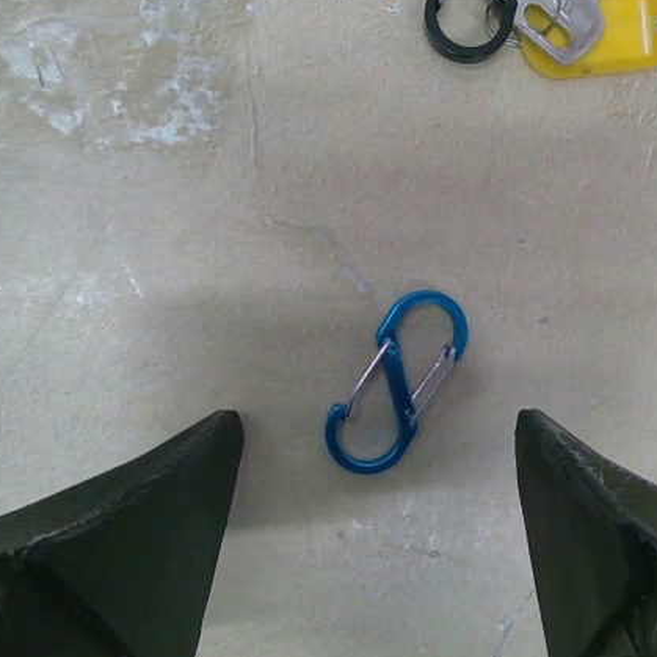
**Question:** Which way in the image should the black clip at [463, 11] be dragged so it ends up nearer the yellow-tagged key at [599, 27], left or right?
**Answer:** right

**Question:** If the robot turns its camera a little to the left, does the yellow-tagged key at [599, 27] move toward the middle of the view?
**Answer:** no

